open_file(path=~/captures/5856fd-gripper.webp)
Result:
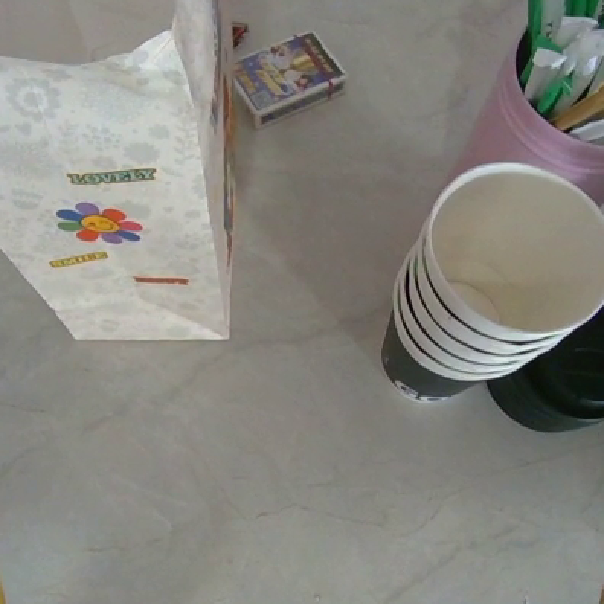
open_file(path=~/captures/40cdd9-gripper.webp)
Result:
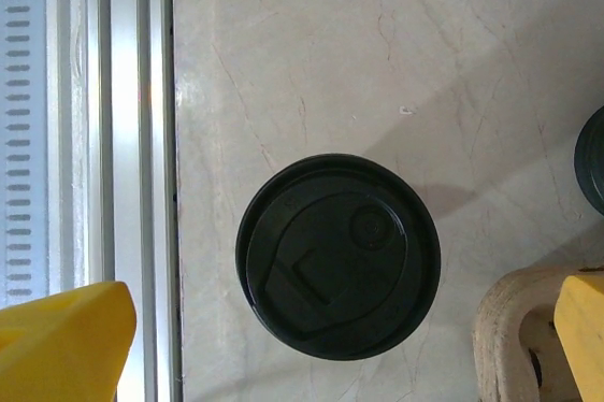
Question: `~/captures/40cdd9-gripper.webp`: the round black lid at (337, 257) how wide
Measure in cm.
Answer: About 8.7 cm.

